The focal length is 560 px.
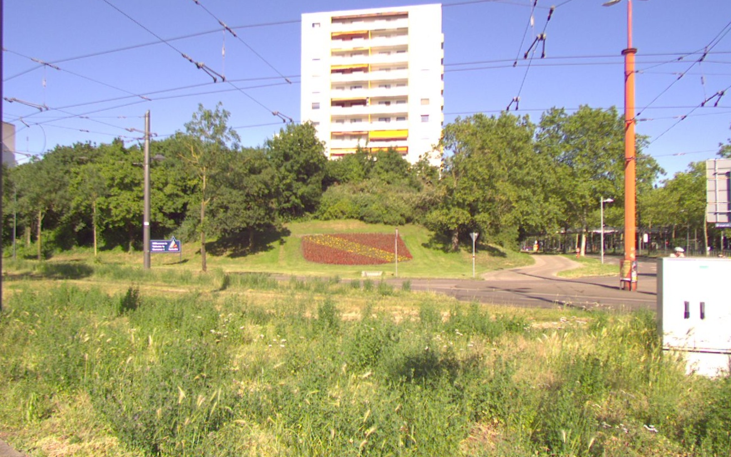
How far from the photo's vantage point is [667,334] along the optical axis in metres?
7.02

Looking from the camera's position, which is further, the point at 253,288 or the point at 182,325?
the point at 253,288

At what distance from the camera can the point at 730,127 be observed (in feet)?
185

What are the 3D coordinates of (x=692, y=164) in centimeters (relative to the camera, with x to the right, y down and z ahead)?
(3953, -755, 7005)

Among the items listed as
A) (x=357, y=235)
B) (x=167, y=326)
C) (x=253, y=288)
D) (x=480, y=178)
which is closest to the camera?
(x=167, y=326)

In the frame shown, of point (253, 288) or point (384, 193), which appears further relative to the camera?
point (384, 193)

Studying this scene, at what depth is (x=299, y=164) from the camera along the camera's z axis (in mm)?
51790

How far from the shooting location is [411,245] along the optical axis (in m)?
49.3

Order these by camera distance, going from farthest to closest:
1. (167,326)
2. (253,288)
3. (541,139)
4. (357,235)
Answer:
(541,139), (357,235), (253,288), (167,326)

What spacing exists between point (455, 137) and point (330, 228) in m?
14.4

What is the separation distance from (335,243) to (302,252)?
127 inches

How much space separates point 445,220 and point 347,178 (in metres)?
16.8

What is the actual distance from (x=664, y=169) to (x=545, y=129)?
15209mm

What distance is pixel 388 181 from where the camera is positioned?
197 feet

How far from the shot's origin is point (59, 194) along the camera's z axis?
3615 cm

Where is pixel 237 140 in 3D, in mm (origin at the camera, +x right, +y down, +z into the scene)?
(-5810, -3874, 24834)

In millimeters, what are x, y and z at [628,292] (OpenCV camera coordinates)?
(11029, 2604, 24042)

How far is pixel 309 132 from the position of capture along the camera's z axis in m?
52.9

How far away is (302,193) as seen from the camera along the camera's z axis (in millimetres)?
51955

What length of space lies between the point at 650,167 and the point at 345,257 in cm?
4783

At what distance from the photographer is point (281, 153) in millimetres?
51725

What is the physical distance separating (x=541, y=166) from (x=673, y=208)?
22612 millimetres

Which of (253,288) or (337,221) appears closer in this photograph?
(253,288)
